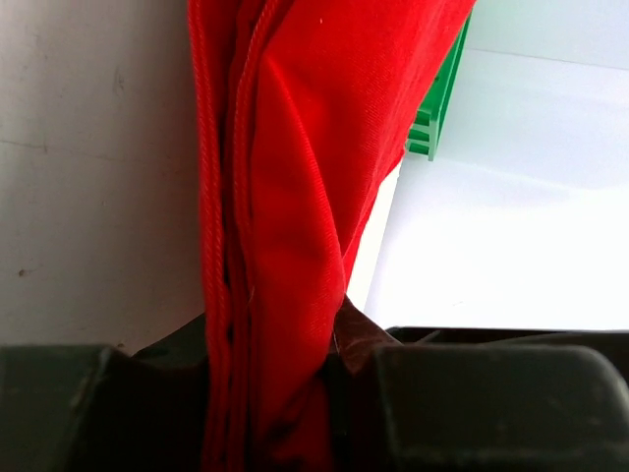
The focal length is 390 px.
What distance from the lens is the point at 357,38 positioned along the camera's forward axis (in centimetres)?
8.7

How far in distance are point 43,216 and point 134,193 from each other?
2.7 cm

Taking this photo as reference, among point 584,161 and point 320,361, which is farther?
point 584,161

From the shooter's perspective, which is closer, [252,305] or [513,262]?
[252,305]

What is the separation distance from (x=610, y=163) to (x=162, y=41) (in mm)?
916

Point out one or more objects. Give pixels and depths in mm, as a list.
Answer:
- trousers (323, 147): 93 mm

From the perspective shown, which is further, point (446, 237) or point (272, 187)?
point (446, 237)

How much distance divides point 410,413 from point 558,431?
1.1 cm

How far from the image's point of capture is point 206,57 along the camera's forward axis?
3.36 inches

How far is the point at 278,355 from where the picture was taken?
80 mm

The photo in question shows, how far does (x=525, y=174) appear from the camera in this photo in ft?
2.62

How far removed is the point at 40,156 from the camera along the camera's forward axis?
8.4cm

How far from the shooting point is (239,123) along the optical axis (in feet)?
0.27

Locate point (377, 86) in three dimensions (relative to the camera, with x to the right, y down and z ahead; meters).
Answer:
(0.017, -0.037, 0.091)

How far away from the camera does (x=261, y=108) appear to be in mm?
81

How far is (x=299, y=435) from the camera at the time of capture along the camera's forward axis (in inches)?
3.11

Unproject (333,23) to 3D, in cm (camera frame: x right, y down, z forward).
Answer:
(0.6, -4.8, 8.4)

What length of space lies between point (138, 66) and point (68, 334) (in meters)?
0.07
